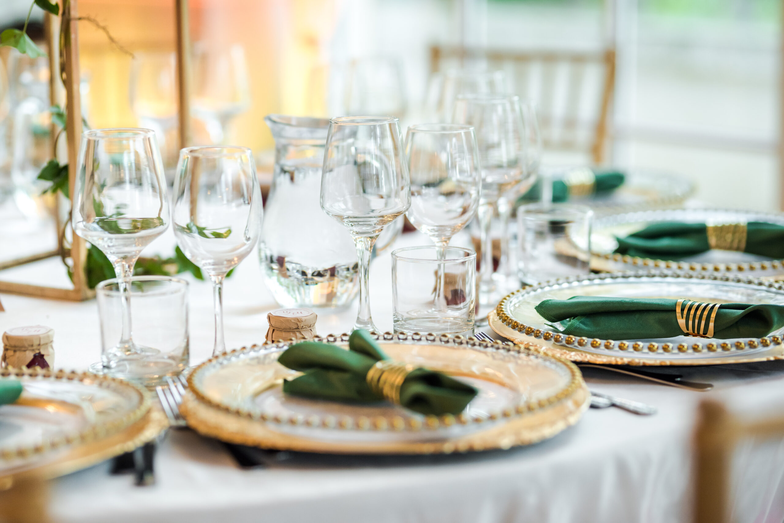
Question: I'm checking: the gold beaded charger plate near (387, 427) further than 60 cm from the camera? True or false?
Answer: true

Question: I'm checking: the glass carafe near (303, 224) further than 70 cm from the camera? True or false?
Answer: true

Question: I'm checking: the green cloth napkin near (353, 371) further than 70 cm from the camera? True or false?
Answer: true

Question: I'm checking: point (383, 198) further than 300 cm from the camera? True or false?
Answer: false

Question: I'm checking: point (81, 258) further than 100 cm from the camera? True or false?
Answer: true

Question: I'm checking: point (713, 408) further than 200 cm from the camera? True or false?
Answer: false

